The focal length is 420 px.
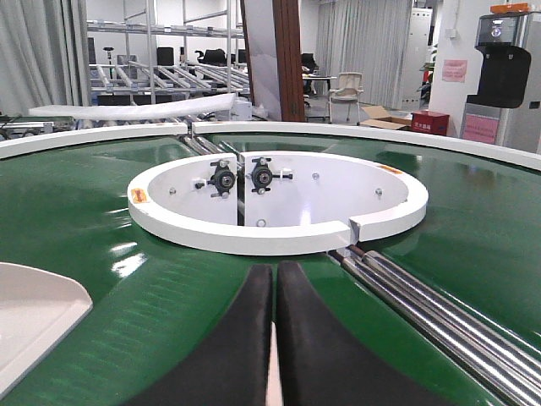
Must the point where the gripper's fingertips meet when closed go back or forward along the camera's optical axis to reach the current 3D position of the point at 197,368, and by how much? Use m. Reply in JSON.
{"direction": "back", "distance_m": 0.044}

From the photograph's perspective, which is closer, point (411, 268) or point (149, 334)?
point (149, 334)

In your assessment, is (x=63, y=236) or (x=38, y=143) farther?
(x=38, y=143)

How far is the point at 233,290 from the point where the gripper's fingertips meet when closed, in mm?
472

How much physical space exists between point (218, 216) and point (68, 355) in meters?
0.72

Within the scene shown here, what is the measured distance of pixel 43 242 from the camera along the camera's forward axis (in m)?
0.70

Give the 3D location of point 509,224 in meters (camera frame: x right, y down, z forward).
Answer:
(0.473, 0.072, 0.846)

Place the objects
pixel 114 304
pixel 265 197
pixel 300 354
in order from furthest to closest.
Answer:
1. pixel 265 197
2. pixel 114 304
3. pixel 300 354

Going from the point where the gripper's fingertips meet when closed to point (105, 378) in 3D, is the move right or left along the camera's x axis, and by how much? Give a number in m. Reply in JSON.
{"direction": "left", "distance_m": 0.167}

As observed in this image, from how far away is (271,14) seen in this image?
2033 millimetres

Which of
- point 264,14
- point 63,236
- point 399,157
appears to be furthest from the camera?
point 264,14

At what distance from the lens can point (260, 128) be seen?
1.73 m

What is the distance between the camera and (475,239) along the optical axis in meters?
0.77

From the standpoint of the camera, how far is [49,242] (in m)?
0.71

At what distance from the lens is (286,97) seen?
7.081ft

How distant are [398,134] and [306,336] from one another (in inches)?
64.56

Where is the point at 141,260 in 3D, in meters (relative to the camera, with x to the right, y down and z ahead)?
(-0.202, 0.112, 0.648)

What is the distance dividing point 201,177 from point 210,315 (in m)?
0.62

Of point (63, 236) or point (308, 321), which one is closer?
point (308, 321)

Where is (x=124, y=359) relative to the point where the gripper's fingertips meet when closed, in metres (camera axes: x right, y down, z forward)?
(-0.157, 0.151, 0.325)

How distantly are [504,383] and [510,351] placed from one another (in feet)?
0.20

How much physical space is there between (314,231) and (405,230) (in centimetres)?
19.6

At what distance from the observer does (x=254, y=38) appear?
2329mm

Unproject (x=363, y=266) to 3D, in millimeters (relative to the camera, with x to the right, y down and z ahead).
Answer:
(143, 122, 657)

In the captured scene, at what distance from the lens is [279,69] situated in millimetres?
2104

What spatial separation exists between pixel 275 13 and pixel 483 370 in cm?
188.4

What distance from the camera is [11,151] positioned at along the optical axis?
1.22 meters
